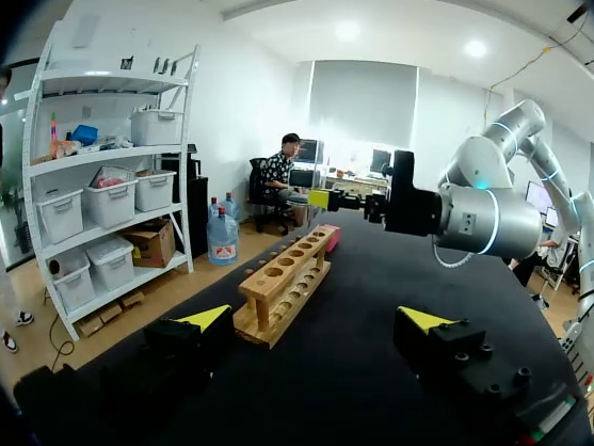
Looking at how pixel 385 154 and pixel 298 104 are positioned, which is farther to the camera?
pixel 298 104

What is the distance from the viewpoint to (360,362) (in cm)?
22.4

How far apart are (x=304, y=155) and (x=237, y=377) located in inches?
114.32

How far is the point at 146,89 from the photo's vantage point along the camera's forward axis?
115.4 cm

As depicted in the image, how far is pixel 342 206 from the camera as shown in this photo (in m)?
0.308

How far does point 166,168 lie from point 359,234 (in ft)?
5.875

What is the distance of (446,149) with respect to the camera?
2.232 meters

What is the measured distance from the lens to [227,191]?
8.334 feet

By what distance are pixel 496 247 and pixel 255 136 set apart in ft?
9.162

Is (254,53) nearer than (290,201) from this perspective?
No

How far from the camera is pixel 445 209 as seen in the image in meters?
0.253

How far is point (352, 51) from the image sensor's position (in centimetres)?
218.7

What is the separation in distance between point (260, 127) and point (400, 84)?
189.0 centimetres

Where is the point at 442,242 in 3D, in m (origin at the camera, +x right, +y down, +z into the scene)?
(0.204, 0.027, 0.269)

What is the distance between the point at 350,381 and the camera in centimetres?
19.8

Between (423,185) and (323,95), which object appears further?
(323,95)

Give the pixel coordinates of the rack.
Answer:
(287, 283)

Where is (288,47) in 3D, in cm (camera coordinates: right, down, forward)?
(-16.2, -232.8, 231.7)
